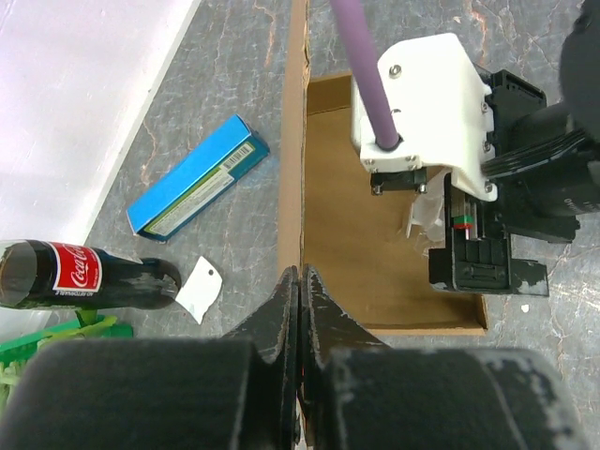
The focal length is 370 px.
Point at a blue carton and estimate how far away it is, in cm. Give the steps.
Position in the image: (234, 149)
Edges: (136, 233), (254, 131)
Apparent size = √((254 − 136)² + (233 − 131)²) = 156 px
Real size ≈ 18.9 cm
Distance = focal length × real size / apparent size = 370 × 18.9 / 156 = 44.8 cm
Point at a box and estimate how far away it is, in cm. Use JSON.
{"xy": [338, 229], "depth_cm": 41.5}
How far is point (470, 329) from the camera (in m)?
0.317
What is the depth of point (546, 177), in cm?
16.9
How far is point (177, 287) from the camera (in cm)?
46.4
